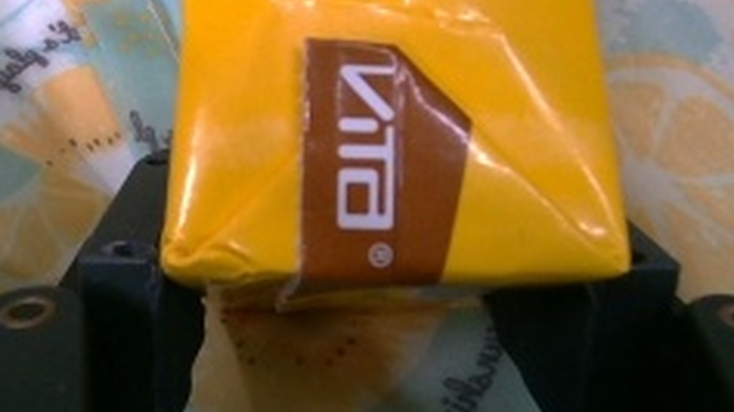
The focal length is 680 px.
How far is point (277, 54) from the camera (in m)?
0.061
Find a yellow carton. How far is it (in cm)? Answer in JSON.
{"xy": [394, 159], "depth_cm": 5.9}
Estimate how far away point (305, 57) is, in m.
0.060
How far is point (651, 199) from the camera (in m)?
0.106
